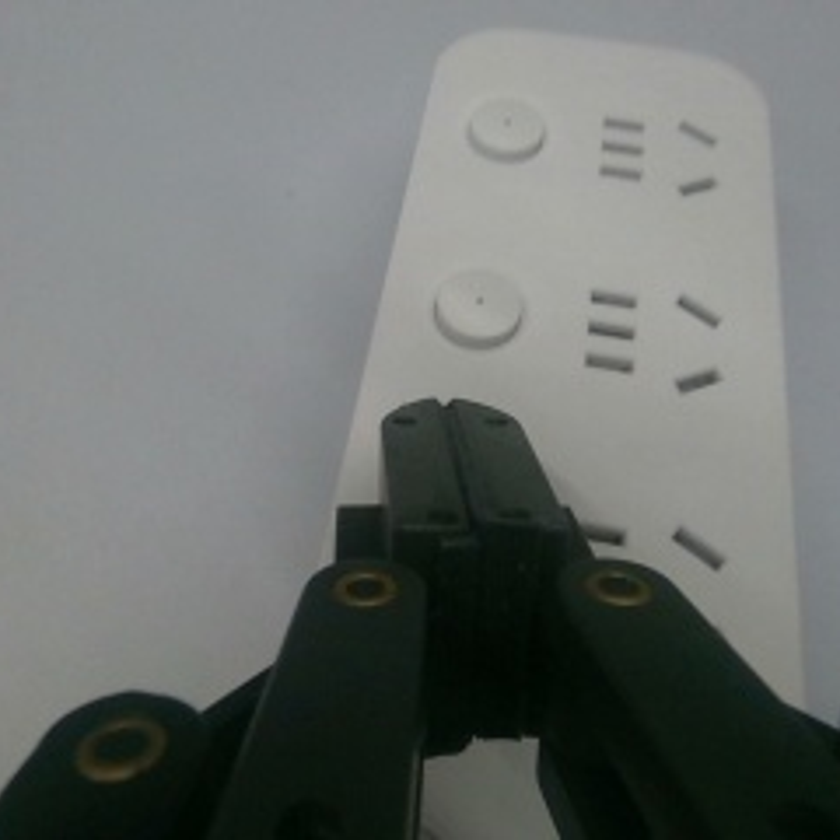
**Question:** How wide should I open the fingers to get around the round button @ <481, 306> in m? Format: JSON
**Answer:** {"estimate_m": 0.014}

**Question:** What's the length of the vector from the power strip @ <579, 295> to the round button @ <481, 306> in m? Format: JSON
**Answer:** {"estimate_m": 0.017}

